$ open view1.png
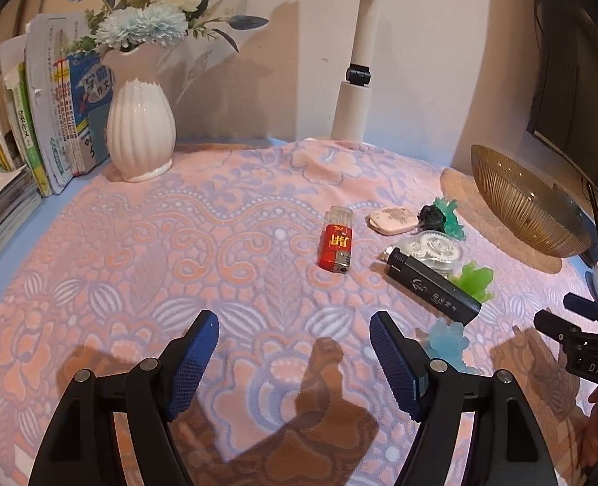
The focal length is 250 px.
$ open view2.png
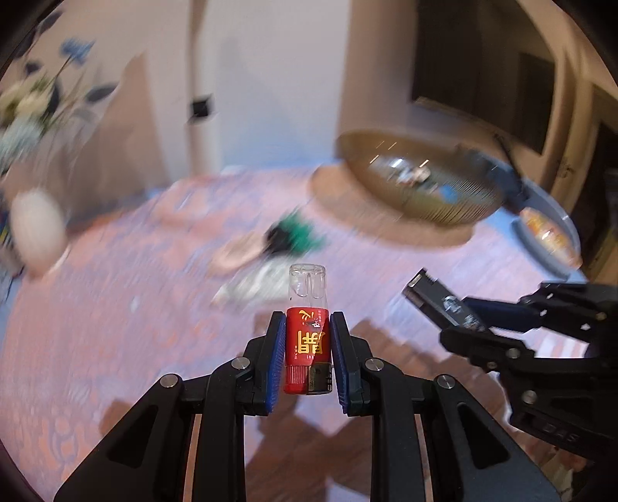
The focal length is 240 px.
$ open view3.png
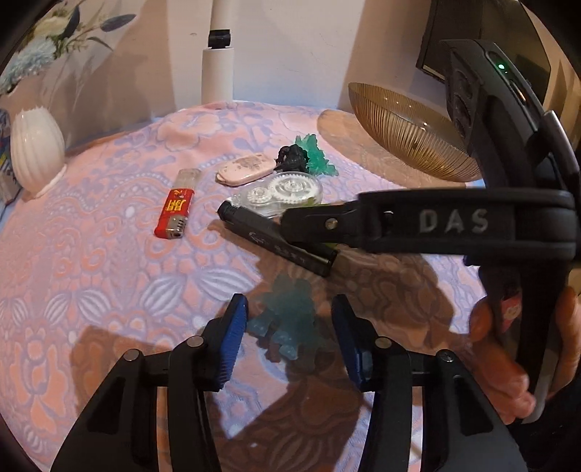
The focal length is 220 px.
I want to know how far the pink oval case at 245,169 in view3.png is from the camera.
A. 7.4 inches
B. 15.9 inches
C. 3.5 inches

A.

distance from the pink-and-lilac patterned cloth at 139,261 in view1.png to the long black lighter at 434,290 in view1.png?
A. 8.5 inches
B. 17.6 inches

A.

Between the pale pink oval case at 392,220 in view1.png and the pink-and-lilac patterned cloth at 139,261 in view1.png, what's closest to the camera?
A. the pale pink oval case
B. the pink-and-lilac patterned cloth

B.

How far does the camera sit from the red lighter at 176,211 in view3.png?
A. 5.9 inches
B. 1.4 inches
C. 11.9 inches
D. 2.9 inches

A.

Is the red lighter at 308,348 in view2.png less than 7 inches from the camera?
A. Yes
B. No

A.

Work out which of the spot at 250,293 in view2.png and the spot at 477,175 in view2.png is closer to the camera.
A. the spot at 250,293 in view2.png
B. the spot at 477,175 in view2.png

A.

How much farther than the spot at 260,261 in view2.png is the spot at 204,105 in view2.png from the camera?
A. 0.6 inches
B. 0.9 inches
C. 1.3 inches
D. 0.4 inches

C.

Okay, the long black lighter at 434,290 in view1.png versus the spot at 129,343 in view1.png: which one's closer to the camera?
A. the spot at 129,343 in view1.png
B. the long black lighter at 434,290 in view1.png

A.

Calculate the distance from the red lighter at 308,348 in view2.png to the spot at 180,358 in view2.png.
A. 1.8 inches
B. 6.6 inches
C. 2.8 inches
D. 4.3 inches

D.

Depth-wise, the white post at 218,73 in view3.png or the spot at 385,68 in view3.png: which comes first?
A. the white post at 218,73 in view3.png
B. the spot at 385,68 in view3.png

A.

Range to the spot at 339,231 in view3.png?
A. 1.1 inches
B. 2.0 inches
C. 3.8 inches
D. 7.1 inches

C.

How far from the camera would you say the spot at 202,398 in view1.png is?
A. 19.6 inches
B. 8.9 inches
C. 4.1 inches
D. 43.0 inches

C.

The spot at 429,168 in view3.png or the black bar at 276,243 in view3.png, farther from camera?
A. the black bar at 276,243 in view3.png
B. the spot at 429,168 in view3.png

B.

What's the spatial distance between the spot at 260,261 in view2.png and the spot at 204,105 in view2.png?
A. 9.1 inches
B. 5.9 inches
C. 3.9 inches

A.

